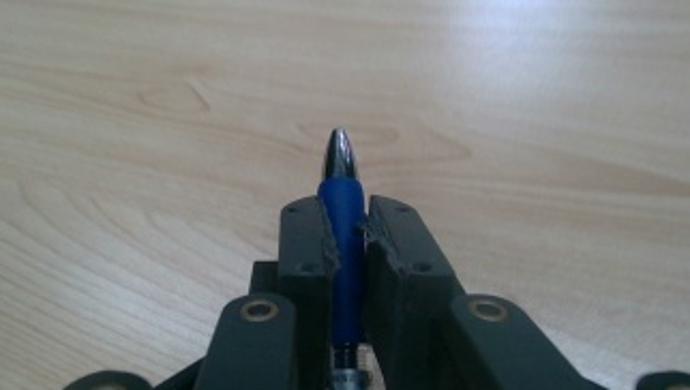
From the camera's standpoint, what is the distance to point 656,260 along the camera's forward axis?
0.144 m

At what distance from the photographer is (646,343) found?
13.0 cm

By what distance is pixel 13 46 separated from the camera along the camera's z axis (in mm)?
206

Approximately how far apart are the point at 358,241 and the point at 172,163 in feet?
0.309

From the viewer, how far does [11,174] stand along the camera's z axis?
0.164 meters

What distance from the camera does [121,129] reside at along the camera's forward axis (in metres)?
0.176

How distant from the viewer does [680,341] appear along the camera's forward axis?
131 mm

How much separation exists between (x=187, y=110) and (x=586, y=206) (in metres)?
0.146

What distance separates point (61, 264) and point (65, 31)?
127 millimetres

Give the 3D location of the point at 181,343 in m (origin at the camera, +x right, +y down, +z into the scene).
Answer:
(-0.048, 0.043, 0.130)

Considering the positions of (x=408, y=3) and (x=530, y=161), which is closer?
(x=530, y=161)

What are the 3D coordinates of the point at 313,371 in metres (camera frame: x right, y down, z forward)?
(-0.005, 0.030, 0.078)

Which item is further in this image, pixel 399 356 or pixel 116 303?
pixel 116 303

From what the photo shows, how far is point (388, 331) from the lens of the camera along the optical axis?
79mm

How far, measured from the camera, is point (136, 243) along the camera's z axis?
0.486 feet

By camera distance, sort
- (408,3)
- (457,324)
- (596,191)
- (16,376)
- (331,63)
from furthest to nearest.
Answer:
(408,3)
(331,63)
(596,191)
(16,376)
(457,324)
